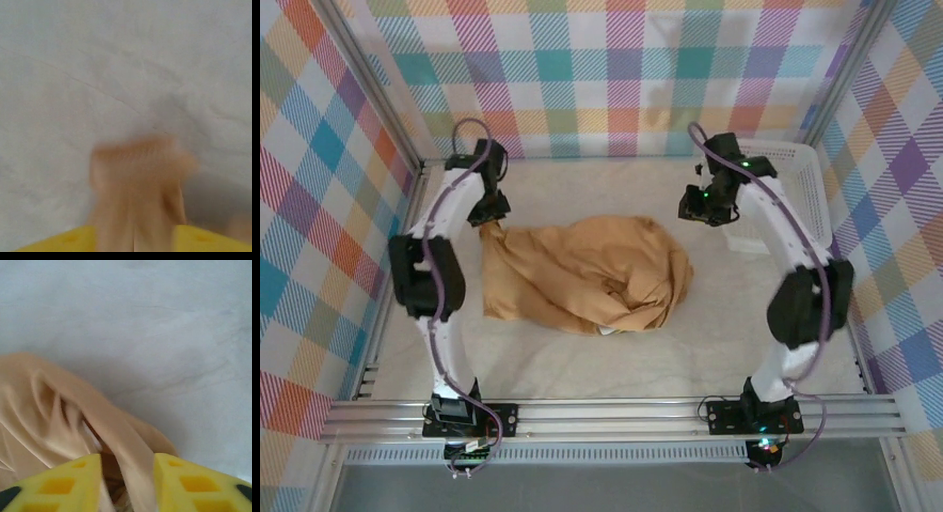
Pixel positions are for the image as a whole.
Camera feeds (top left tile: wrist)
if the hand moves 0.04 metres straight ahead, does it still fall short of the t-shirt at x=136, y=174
Yes
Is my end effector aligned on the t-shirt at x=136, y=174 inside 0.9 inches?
No
